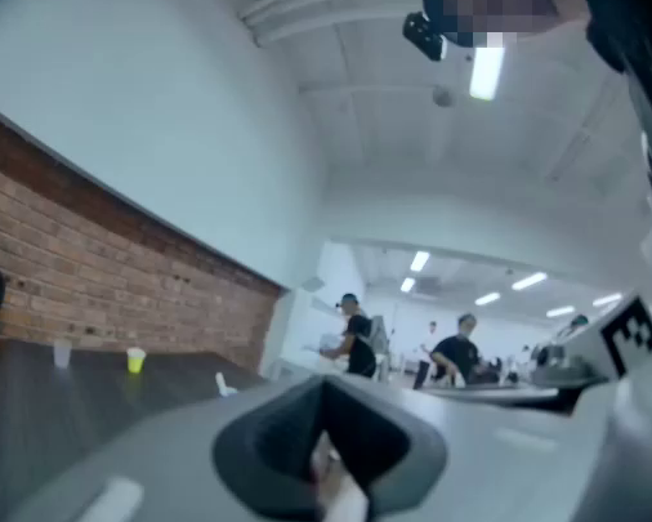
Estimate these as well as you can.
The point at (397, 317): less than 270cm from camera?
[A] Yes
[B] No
[B] No
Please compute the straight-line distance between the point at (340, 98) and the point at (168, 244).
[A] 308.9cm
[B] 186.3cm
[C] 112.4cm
[B] 186.3cm
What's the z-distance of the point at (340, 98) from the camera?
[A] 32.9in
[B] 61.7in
[B] 61.7in
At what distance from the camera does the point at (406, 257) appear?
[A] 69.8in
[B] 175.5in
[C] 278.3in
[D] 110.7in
[B] 175.5in
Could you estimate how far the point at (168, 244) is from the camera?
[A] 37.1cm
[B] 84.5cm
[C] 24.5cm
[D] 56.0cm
[B] 84.5cm
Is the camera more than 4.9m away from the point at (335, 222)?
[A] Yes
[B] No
[B] No
